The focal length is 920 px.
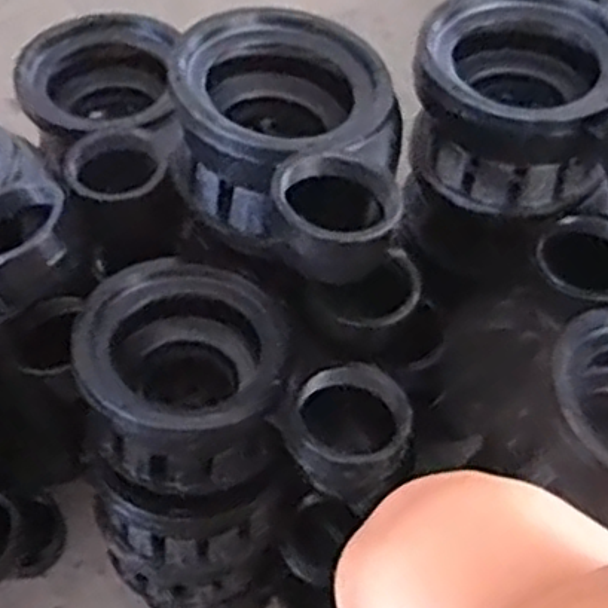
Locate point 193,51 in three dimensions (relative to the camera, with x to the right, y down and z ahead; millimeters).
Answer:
(-71, -160, 597)

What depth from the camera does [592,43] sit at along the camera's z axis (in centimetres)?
64.9

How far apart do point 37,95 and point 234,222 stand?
0.215 m

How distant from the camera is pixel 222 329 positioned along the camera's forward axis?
2.144 ft

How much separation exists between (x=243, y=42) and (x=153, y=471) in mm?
295

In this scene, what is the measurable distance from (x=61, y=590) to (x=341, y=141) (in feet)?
1.745

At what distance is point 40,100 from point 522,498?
0.507m

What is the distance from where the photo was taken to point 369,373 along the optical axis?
1.921 ft

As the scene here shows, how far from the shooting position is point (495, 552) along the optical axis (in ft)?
1.259

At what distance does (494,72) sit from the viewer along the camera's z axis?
0.693 meters

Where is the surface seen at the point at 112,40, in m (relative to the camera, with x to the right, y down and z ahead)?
(-0.156, -0.212, 0.758)

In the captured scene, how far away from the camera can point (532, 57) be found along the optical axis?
682 millimetres

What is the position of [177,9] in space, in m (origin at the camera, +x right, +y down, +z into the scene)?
(-0.183, -0.421, 1.352)

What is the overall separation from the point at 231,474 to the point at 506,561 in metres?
0.276

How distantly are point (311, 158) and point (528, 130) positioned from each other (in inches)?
5.77

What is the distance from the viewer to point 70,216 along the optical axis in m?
0.696

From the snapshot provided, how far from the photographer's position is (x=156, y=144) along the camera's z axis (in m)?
0.688

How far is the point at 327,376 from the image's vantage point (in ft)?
1.897

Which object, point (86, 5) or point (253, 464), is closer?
point (253, 464)
